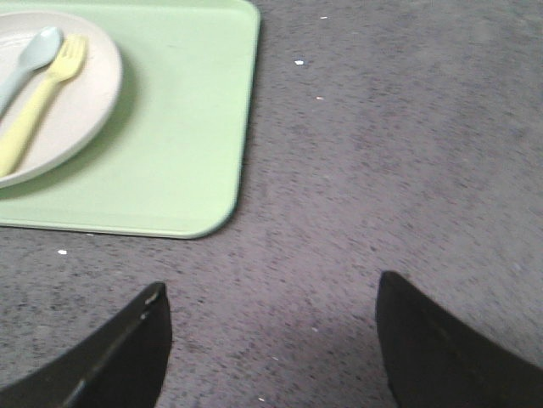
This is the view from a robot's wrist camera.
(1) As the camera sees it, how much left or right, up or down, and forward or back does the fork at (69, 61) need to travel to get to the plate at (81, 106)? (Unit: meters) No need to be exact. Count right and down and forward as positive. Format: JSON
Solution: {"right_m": 0.02, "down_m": 0.05, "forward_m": -0.02}
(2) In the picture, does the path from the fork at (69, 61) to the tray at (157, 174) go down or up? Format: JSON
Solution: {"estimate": "down"}
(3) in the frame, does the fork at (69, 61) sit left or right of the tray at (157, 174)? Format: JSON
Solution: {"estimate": "left"}
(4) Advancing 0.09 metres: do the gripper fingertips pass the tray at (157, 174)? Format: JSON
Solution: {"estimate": false}
